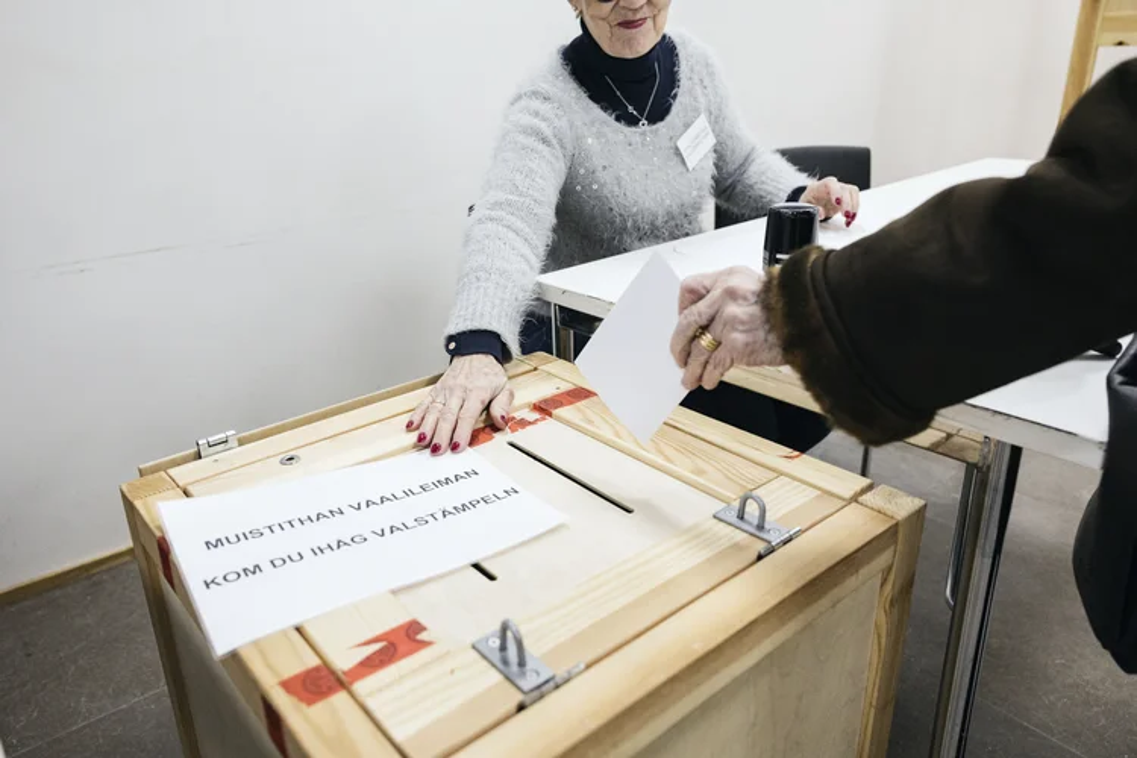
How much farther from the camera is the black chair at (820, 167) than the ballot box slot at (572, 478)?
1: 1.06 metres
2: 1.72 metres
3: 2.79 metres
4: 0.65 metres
1
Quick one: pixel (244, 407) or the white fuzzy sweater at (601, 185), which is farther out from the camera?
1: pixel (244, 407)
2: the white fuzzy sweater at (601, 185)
1
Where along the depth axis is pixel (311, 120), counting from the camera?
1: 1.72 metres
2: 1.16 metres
1
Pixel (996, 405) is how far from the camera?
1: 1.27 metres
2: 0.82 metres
2
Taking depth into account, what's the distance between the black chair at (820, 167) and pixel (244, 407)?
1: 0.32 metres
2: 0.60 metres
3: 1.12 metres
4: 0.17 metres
3
